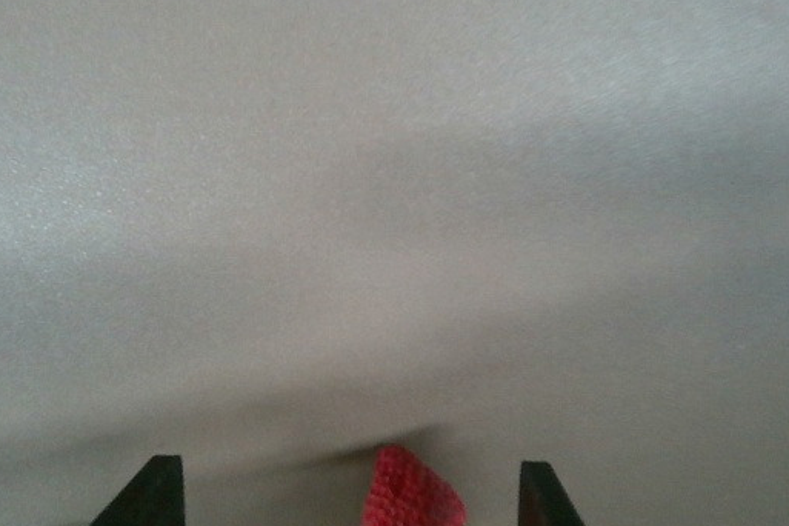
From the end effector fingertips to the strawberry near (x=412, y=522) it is 1.8 cm.
